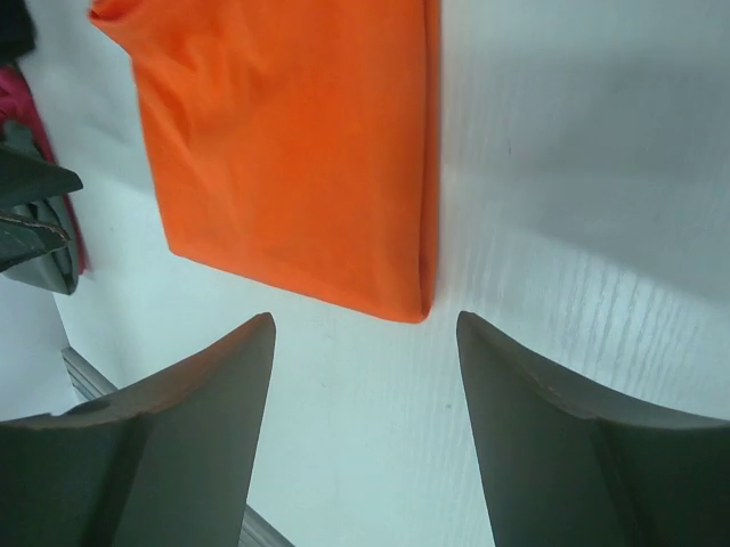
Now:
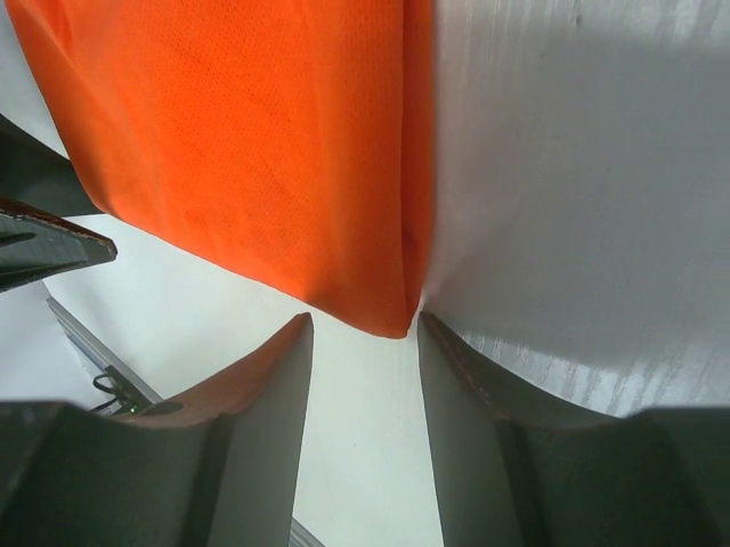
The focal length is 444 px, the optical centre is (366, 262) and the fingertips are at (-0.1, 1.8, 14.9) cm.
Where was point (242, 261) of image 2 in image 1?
[301, 282]
